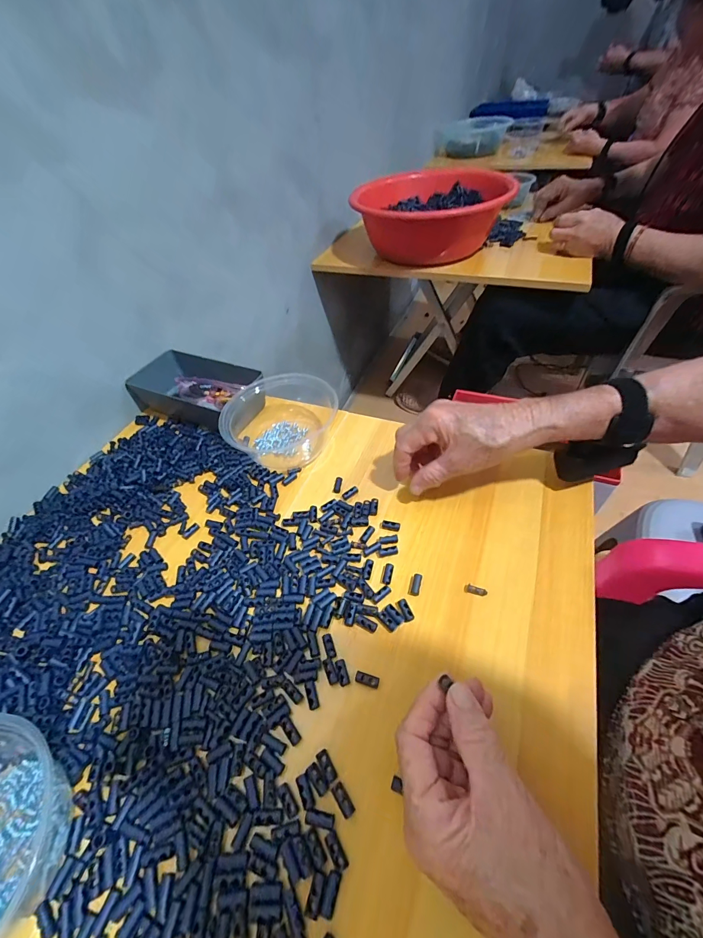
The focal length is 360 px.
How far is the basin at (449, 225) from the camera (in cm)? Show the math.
Endpoints: (349, 204), (518, 190)
True size ≈ 38.4 cm
Size in the image = √((518 - 349)² + (204 - 190)²) = 170 px
Depth = focal length · true size / size in the image = 360 · 38.4 / 170 = 81.3 cm
